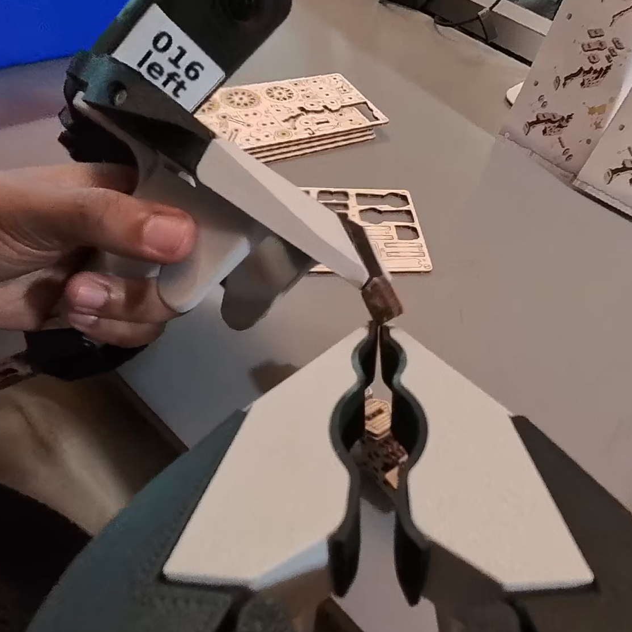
<question>The spot at pixel (26, 396) nearer to the lens than the spot at pixel (491, 515)? (yes/no)</question>
<answer>no</answer>
<question>Camera distance of the spot at pixel (163, 223) in cm?</question>
<answer>That's 16.5 centimeters.</answer>
<question>distance from camera to the spot at pixel (4, 139) in cm?</question>
<answer>Maybe 38.6 centimeters.</answer>
<question>Quick one: depth of the spot at pixel (268, 427) in cm?</question>
<answer>It's roughly 9.1 centimeters from the lens.</answer>
<question>Please compute the straight-line distance between the spot at pixel (163, 223) and the spot at pixel (97, 456). Report lengths in cm.</question>
<answer>Somewhere around 21.2 centimeters.</answer>
<question>How much distance lies between the spot at pixel (26, 396) and the spot at pixel (268, 427), point to point in cm?</question>
<answer>Around 32.0 centimeters.</answer>
<question>distance from camera to the spot at pixel (464, 536) in cm?</question>
<answer>It's 6.4 centimeters away.</answer>
<question>The spot at pixel (97, 456) — depth in cm?</question>
<answer>Roughly 31.2 centimeters.</answer>
